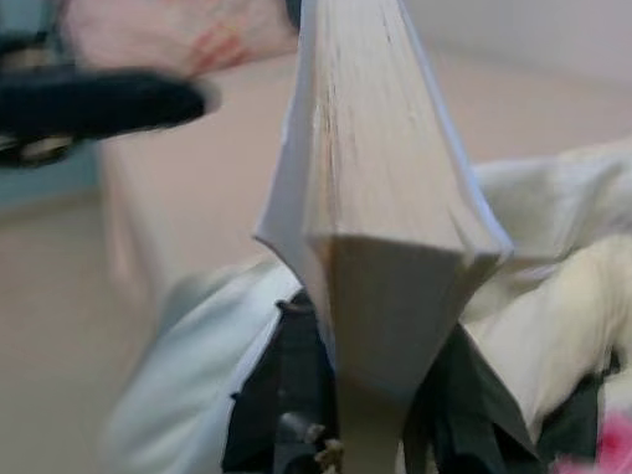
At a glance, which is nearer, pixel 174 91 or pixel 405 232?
pixel 405 232

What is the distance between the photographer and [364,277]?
2.43 inches

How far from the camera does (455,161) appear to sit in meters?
0.073

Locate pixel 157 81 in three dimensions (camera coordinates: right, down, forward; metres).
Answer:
(-0.059, -0.058, 0.185)

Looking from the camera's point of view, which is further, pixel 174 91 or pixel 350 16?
pixel 174 91

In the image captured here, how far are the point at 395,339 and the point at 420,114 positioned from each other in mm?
38

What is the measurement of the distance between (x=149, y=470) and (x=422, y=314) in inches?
10.15

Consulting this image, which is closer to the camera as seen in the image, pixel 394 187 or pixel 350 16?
pixel 394 187

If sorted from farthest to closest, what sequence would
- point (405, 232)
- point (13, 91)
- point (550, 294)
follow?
point (550, 294) > point (13, 91) > point (405, 232)

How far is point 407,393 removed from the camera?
0.070 meters

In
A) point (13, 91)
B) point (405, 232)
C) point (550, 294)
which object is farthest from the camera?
point (550, 294)

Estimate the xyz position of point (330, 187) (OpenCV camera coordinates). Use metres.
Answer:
(0.002, -0.007, 0.067)

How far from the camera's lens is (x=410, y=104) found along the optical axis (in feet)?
0.274

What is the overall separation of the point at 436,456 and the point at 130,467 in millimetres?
265

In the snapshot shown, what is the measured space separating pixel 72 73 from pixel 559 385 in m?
0.249

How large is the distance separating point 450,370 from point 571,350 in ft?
0.697

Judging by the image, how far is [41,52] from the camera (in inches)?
8.58

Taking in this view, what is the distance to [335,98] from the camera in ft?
0.278

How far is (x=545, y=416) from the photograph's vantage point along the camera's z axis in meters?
0.230

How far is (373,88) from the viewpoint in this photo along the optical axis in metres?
0.087

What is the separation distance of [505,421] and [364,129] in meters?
0.046

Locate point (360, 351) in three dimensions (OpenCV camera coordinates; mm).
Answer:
(6, 15, 66)

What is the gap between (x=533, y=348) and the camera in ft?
0.811
